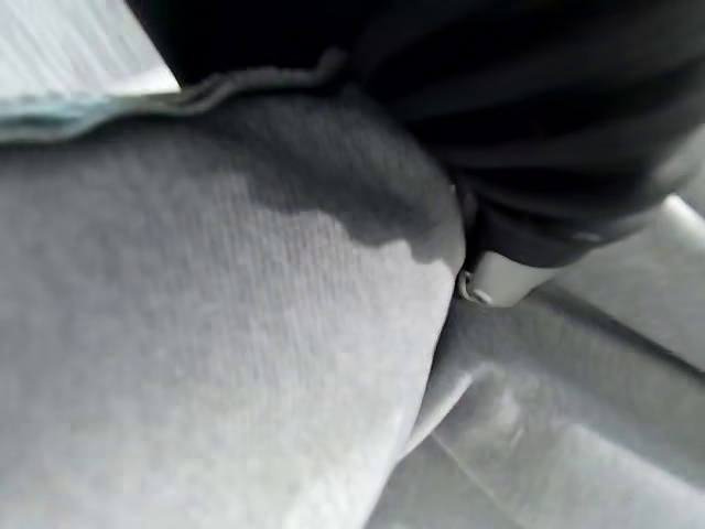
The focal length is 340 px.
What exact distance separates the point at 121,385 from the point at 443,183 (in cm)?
6.5

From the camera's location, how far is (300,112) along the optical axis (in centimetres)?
6.3

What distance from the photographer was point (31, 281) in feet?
0.160

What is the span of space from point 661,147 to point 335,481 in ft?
0.253

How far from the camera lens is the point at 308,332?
0.062 m

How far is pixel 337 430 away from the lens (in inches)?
2.61

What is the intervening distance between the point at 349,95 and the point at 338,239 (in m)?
0.027

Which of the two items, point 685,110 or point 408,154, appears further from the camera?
point 408,154

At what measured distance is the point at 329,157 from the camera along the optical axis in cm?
6.5

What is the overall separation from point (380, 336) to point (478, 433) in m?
0.046

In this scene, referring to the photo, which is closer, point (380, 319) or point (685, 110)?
point (685, 110)

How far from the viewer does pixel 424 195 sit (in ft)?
0.227

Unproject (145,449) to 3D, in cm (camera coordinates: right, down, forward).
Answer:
(-3.1, 2.4, 5.0)

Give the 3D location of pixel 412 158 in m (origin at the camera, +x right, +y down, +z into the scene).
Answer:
(0.010, -0.025, 0.067)

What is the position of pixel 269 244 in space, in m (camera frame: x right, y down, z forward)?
(-0.016, -0.007, 0.060)

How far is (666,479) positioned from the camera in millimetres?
88

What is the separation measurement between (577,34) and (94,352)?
0.249 feet

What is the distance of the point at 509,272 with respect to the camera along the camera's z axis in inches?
2.98

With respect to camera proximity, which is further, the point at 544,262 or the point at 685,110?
the point at 544,262

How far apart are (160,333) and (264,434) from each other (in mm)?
24

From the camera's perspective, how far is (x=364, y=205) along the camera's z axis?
0.219 feet
